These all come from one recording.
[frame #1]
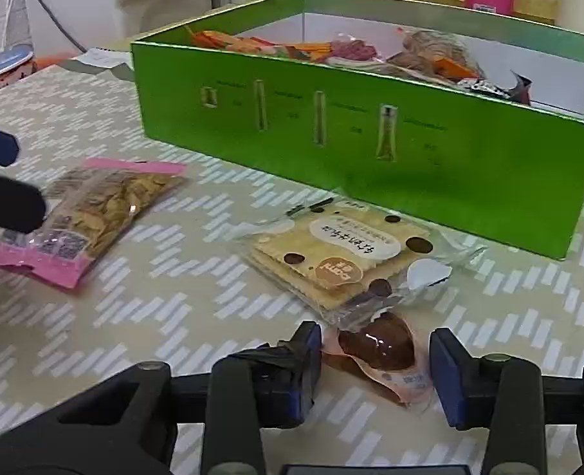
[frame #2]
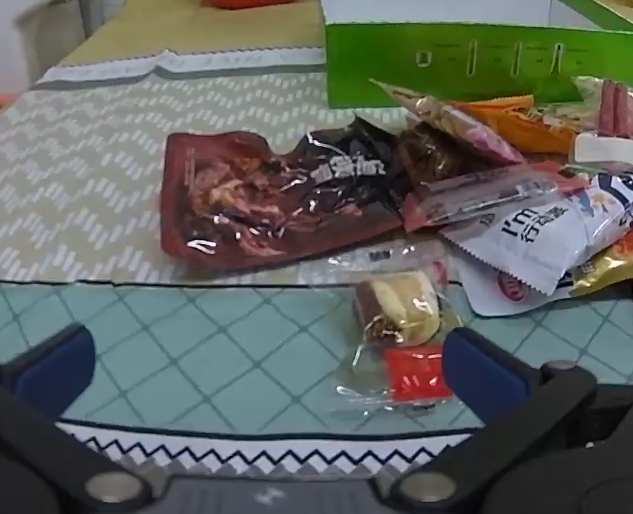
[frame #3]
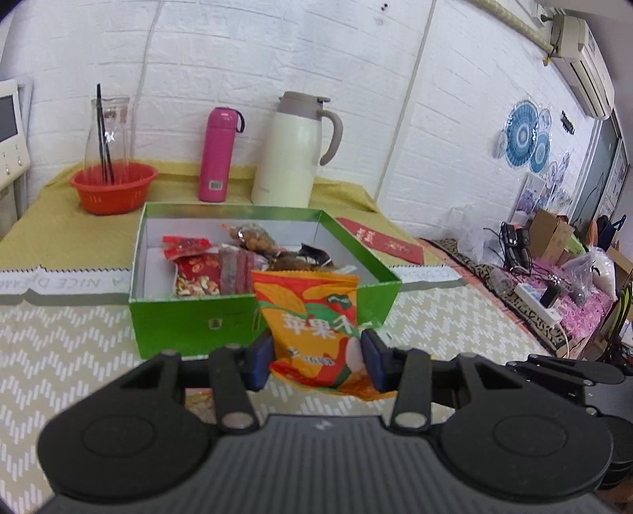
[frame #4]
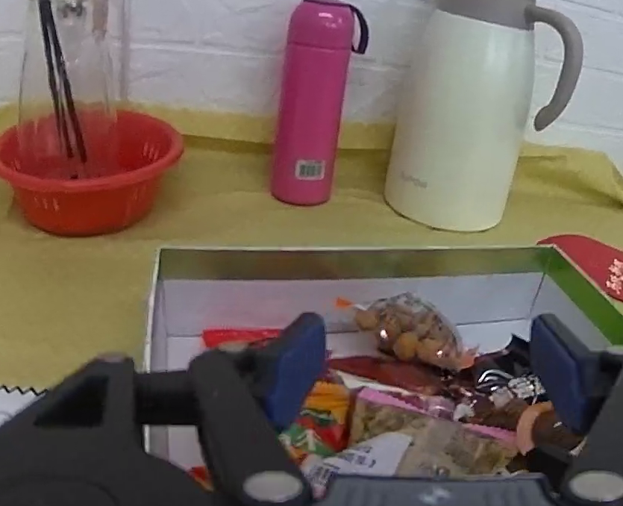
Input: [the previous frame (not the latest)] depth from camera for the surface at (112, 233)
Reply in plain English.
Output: Seen from the camera, the surface at (112, 233) lies at a depth of 375 millimeters.
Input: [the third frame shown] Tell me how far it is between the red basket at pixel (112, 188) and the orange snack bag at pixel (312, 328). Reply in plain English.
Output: The straight-line distance between the red basket at pixel (112, 188) and the orange snack bag at pixel (312, 328) is 440 millimeters.
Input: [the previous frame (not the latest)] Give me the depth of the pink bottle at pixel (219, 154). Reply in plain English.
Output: The pink bottle at pixel (219, 154) is at a depth of 544 millimeters.
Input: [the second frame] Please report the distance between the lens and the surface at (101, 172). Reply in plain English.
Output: The image puts the surface at (101, 172) at a depth of 344 millimeters.
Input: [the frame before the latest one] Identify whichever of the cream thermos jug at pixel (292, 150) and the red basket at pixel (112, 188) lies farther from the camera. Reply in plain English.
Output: Depth comparison of the cream thermos jug at pixel (292, 150) and the red basket at pixel (112, 188): the farther is the cream thermos jug.
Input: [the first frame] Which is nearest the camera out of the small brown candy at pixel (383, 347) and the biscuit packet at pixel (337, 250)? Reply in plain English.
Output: Of the small brown candy at pixel (383, 347) and the biscuit packet at pixel (337, 250), the shallower in depth is the small brown candy.
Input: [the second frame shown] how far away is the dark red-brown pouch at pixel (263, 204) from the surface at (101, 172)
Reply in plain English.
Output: The distance of the surface at (101, 172) from the dark red-brown pouch at pixel (263, 204) is about 137 millimeters.
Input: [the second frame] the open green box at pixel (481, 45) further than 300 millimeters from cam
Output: Yes
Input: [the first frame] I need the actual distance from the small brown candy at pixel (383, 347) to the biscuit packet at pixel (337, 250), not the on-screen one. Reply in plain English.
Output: In the real scene, the small brown candy at pixel (383, 347) and the biscuit packet at pixel (337, 250) are separated by 57 millimeters, point to point.
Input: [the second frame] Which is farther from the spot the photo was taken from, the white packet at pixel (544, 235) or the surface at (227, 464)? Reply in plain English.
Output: When the white packet at pixel (544, 235) and the surface at (227, 464) are compared by camera distance, the farther is the white packet at pixel (544, 235).
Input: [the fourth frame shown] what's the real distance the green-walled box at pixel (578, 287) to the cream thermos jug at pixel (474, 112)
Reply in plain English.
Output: The distance from the green-walled box at pixel (578, 287) to the cream thermos jug at pixel (474, 112) is 213 millimeters.
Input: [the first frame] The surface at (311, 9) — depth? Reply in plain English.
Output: The camera is separated from the surface at (311, 9) by 425 millimeters.
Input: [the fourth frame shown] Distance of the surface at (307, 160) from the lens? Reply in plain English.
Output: The camera sees the surface at (307, 160) at a depth of 539 millimeters.
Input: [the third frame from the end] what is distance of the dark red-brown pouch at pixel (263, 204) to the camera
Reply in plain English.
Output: The dark red-brown pouch at pixel (263, 204) sits 282 millimeters from the camera.
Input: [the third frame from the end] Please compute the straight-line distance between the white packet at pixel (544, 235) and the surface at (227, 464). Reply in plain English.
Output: The straight-line distance between the white packet at pixel (544, 235) and the surface at (227, 464) is 168 millimeters.
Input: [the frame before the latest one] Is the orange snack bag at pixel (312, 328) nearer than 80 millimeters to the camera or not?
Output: No
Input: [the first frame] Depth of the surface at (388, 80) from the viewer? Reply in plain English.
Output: Seen from the camera, the surface at (388, 80) lies at a depth of 199 millimeters.
